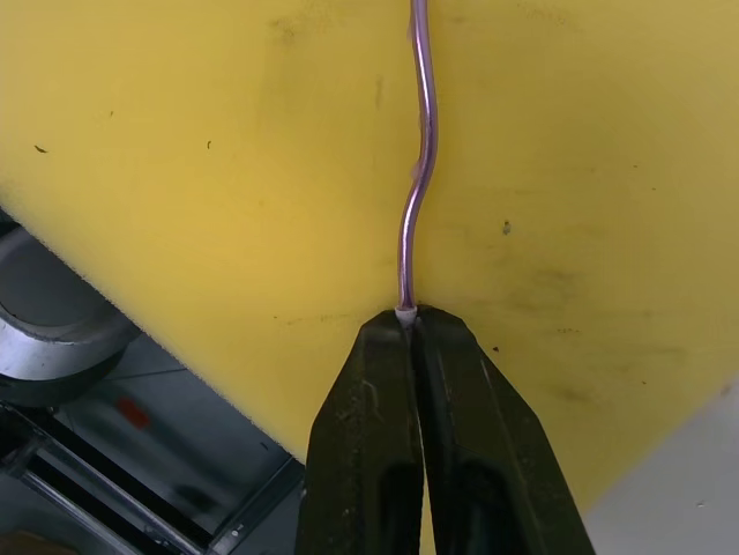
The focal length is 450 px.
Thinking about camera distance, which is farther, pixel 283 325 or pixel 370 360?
pixel 283 325

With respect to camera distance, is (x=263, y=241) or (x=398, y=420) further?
(x=263, y=241)

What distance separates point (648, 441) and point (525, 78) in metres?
0.086

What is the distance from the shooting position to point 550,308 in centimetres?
9.7

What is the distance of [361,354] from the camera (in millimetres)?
78

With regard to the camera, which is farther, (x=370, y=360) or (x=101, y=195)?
(x=101, y=195)

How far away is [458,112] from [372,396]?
5.8 centimetres

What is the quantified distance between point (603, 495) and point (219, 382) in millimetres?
101

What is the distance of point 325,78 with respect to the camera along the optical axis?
90 mm

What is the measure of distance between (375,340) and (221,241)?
44 millimetres

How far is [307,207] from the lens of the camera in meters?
0.097

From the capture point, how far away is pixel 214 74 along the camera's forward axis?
0.303 feet

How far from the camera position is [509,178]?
0.300 ft

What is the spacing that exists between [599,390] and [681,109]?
0.061 meters

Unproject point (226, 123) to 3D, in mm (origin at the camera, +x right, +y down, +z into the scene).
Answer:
(-31, -33, 94)

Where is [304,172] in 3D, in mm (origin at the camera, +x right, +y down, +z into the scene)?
(-15, -23, 95)

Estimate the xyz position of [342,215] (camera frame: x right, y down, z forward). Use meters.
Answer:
(-0.007, -0.014, 0.096)

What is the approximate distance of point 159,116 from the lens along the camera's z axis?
0.095 metres

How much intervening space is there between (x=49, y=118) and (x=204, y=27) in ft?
0.137

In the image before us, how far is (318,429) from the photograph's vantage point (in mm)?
65

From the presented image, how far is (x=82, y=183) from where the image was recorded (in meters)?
0.100
